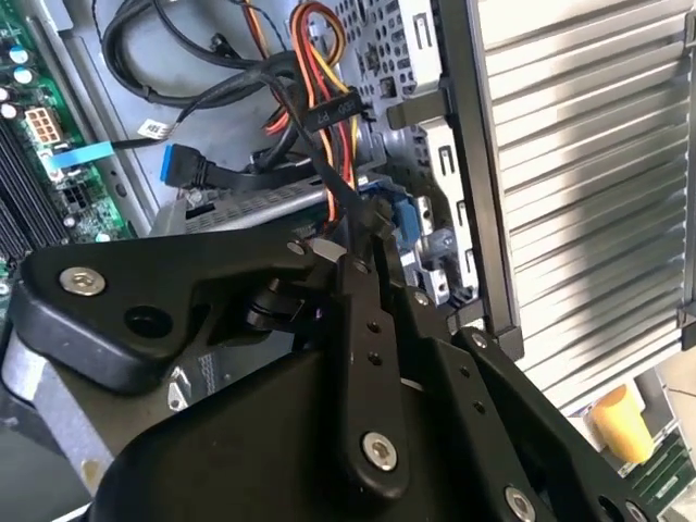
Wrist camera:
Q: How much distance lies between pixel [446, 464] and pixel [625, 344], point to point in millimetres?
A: 552
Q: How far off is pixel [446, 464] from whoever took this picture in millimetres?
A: 76
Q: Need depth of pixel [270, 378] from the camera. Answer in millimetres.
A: 77
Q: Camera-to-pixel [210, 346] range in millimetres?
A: 99
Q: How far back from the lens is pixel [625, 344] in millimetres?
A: 520
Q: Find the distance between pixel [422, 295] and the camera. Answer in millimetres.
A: 127
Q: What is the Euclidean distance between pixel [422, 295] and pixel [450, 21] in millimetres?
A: 102
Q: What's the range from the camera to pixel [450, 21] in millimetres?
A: 155
